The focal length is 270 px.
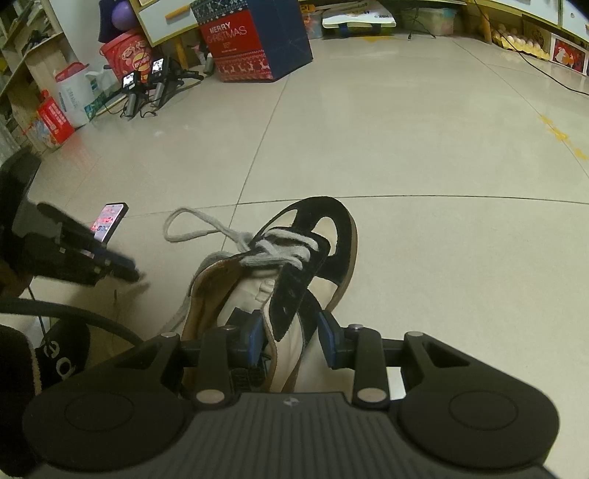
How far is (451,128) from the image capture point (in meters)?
0.364

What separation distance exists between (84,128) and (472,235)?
67.30 inches

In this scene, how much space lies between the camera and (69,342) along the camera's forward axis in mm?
259

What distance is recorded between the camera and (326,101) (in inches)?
19.10

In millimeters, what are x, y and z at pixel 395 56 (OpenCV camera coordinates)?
(299, -553, 597)

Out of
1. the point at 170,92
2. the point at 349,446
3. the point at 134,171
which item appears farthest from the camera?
the point at 170,92

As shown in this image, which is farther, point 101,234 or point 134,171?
point 134,171

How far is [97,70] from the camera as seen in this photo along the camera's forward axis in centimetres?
105.6

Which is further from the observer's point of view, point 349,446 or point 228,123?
point 228,123

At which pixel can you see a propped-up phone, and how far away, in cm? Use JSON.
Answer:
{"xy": [110, 221], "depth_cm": 41.1}

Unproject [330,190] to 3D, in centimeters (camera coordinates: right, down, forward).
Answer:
(5.0, -7.5, 33.8)

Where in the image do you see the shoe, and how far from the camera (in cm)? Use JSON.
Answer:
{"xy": [295, 273], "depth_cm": 17.8}

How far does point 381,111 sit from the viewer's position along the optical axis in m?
0.422

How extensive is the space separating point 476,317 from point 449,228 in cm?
10.4

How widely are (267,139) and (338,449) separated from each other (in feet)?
1.521

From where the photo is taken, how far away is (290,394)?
0.059m

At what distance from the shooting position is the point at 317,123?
0.439 m

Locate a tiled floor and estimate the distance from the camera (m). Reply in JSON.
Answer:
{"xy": [423, 147], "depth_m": 0.347}

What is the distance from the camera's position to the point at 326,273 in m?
0.195

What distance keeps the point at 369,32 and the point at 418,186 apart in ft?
2.851
